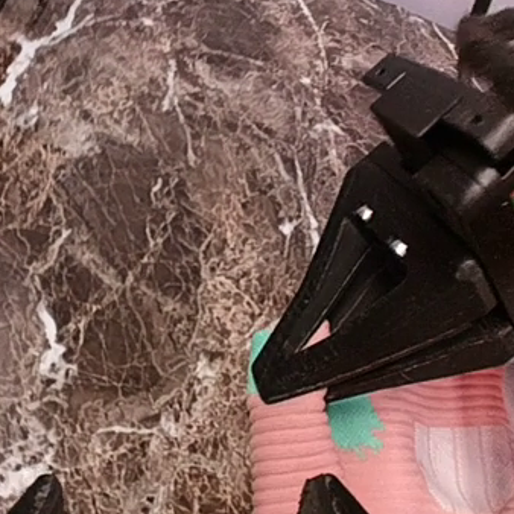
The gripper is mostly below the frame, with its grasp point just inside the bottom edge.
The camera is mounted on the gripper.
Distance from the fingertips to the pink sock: 13.6 centimeters.
